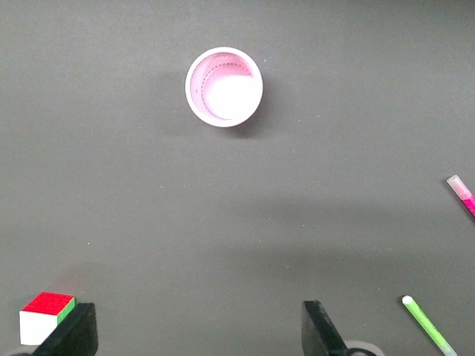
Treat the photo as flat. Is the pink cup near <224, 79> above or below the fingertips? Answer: above
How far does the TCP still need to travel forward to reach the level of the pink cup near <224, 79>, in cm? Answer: 34 cm
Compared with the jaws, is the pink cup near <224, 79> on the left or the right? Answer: right
